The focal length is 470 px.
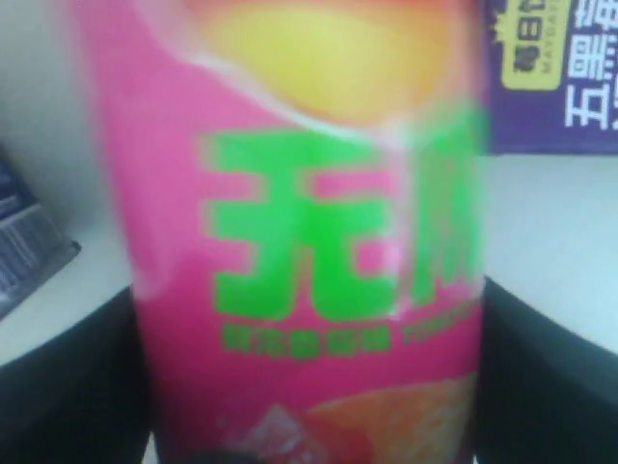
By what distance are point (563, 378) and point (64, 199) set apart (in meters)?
0.116

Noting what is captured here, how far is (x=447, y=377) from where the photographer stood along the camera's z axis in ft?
0.262

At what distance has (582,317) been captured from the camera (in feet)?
0.455

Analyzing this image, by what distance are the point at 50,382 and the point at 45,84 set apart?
2.98 inches

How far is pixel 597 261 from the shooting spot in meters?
0.136

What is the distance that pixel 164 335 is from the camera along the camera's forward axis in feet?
0.262

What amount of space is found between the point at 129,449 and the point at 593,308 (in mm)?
127

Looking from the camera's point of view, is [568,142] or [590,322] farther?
[590,322]

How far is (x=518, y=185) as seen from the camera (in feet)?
0.425

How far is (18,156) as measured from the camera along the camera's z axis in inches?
4.73

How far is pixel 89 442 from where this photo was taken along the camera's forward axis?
66 mm

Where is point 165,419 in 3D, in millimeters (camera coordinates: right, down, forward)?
(-25, 37, 85)

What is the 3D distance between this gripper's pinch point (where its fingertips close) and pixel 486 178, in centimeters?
6.2

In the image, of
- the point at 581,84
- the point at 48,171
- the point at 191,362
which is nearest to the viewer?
the point at 191,362

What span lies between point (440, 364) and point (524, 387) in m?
0.013

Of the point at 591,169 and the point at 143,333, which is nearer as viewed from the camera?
the point at 143,333

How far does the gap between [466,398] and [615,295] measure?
0.269ft

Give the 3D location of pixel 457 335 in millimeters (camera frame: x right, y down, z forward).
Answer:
(26, 21, 81)

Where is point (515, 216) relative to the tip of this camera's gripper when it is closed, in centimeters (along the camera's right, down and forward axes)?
(5.5, -3.0, 1.1)

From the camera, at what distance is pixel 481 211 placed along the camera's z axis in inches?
5.12

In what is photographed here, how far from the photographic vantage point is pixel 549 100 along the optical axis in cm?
9.9

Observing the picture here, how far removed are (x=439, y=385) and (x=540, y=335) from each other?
1.9 centimetres

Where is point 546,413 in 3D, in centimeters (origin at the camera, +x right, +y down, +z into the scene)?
(3.1, 2.7, 6.3)

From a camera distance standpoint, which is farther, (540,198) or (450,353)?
(540,198)

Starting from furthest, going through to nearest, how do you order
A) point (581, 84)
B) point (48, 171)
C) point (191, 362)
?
point (48, 171) → point (581, 84) → point (191, 362)

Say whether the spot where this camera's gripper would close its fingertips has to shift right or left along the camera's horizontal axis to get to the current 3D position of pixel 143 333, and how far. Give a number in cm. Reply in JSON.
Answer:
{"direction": "left", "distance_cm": 3.2}
